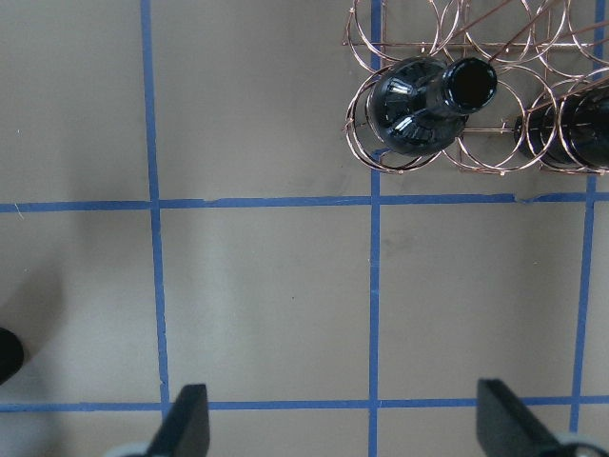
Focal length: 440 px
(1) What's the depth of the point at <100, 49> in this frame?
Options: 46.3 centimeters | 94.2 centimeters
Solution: 46.3 centimeters
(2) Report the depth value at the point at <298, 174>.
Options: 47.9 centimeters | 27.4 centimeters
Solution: 47.9 centimeters
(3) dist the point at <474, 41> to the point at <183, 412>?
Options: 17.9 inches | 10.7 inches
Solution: 17.9 inches
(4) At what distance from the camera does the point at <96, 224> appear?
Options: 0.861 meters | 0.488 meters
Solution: 0.488 meters
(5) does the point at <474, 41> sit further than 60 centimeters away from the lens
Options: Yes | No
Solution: No
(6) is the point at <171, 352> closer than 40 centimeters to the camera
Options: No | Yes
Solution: No
